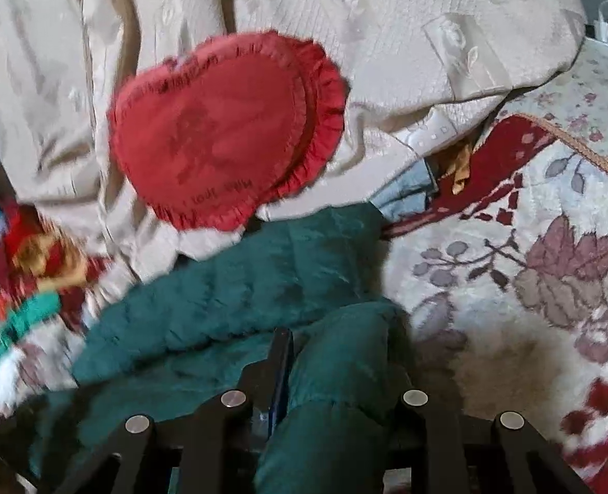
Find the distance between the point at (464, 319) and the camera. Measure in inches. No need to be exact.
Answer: 10 inches
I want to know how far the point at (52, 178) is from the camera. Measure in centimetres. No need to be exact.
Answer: 68 centimetres
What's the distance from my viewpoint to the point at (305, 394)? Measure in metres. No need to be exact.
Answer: 0.08 metres
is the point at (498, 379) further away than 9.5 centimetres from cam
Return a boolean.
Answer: True
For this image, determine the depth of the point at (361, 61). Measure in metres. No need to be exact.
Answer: 0.48 metres
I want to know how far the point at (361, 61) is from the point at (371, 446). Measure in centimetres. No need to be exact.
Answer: 56 centimetres
